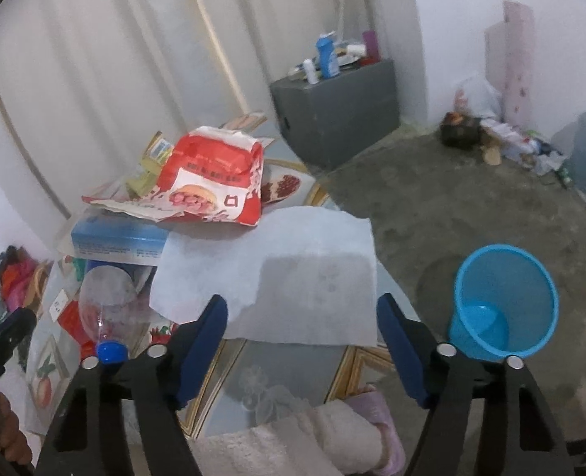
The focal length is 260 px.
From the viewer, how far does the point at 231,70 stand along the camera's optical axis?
3.047ft

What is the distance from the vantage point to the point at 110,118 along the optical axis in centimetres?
92.9

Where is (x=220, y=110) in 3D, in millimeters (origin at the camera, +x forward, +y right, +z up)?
(1068, -346, 594)

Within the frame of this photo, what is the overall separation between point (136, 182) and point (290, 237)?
0.24 meters

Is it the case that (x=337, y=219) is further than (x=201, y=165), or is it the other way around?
(x=201, y=165)

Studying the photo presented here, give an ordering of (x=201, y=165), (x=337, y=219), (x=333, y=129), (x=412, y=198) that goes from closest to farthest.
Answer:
(x=337, y=219) → (x=201, y=165) → (x=412, y=198) → (x=333, y=129)

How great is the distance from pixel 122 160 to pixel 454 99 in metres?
1.79

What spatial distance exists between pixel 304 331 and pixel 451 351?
0.388 feet

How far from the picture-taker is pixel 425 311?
1.937 ft

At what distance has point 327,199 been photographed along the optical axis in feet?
0.90

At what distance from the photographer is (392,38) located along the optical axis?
92.4cm

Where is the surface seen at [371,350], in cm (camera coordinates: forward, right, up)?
(15.2, 5.1, -7.4)

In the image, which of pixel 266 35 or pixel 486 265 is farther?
pixel 266 35

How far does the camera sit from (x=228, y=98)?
1.03 metres

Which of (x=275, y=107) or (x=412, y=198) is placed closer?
(x=412, y=198)

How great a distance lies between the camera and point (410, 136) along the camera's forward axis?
111.7 centimetres

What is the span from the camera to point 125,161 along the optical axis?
3.608 feet

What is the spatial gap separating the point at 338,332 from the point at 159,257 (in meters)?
0.17

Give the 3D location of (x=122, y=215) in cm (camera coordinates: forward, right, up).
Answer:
(20.3, -16.2, 2.1)

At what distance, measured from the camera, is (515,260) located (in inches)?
15.72

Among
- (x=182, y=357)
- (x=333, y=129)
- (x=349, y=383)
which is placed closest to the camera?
(x=182, y=357)

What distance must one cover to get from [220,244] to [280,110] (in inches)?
40.44

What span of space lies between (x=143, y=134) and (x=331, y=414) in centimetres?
136.7
